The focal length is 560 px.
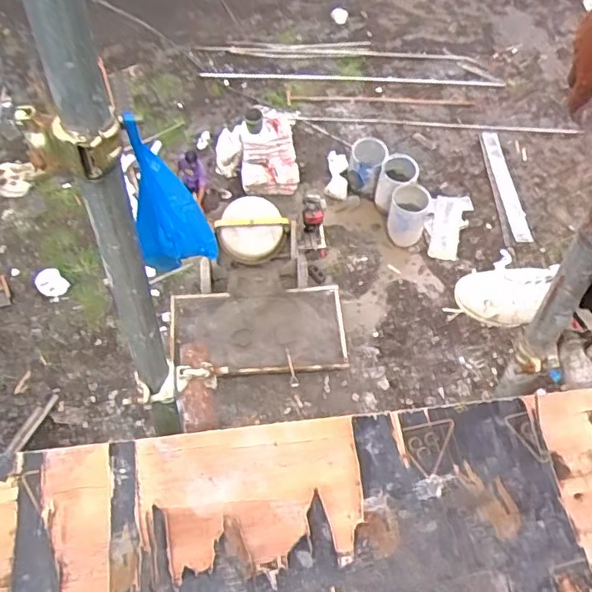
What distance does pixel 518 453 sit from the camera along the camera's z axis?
779 millimetres

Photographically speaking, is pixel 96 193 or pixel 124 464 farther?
pixel 124 464

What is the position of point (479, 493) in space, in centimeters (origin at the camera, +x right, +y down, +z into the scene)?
(24.6, 26.5, 75.3)

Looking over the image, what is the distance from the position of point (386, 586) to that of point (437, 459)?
174 mm

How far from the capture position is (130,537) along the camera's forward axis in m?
0.700

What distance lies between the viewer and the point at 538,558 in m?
0.721

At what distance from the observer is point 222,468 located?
2.450ft

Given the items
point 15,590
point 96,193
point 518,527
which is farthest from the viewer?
point 518,527

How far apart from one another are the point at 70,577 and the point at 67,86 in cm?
56.0

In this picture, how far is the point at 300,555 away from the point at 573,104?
60.8cm

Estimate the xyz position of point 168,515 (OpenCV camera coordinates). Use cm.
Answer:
(-16.1, 27.7, 71.0)

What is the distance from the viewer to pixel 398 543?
28.25 inches

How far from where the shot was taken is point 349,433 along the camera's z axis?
77.6 centimetres

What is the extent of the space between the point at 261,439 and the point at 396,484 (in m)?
0.190

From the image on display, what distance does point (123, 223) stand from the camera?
0.607m

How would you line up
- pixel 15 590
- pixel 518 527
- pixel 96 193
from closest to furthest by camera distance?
pixel 96 193, pixel 15 590, pixel 518 527

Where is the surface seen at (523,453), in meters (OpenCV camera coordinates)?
(0.314, 0.218, 0.778)

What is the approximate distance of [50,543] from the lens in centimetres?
69.0

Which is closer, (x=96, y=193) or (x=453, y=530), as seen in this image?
(x=96, y=193)

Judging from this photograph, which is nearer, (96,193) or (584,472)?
(96,193)

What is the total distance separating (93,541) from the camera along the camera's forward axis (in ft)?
2.281

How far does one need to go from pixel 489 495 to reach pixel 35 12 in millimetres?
738

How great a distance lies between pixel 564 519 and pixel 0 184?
80.7 cm
